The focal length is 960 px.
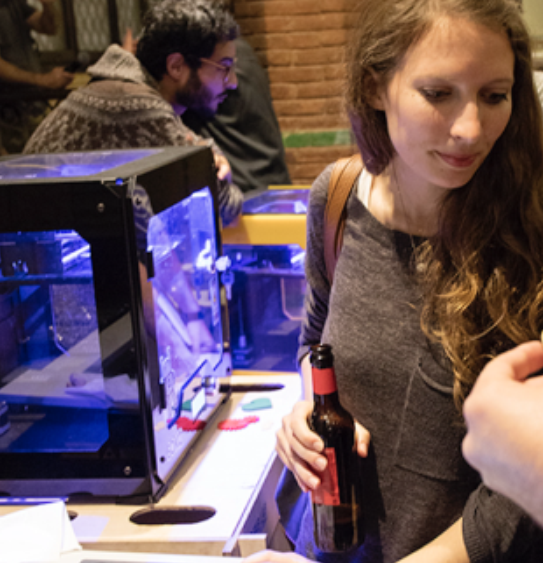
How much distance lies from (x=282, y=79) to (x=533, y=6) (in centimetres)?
299

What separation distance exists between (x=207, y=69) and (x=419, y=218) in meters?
2.03

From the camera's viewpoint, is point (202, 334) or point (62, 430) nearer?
point (62, 430)

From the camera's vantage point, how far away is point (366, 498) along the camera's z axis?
1.41 m

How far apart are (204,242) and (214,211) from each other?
9 centimetres

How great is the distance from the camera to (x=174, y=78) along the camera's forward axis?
3357 millimetres

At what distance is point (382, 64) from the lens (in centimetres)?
146

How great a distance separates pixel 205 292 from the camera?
2254 mm

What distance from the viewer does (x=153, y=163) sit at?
1.82 meters

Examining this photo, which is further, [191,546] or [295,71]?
[295,71]

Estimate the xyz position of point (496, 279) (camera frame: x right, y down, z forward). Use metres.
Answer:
(0.32, 0.00, 1.34)

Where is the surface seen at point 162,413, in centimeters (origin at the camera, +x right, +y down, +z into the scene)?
(-20, 24, 176)

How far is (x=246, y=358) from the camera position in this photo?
9.23 feet

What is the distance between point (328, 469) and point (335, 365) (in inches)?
6.4

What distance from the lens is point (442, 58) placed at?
1.38 m

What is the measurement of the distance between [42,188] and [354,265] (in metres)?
0.55

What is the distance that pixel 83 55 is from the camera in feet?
19.8

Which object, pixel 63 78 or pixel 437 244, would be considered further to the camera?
pixel 63 78

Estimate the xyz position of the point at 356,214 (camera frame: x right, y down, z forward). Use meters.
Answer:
(0.13, -0.10, 1.52)

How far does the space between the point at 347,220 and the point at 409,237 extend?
0.43ft

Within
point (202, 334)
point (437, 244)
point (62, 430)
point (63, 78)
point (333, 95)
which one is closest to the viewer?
point (437, 244)

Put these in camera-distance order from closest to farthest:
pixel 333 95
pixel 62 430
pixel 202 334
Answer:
pixel 62 430
pixel 202 334
pixel 333 95

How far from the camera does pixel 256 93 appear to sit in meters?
4.24
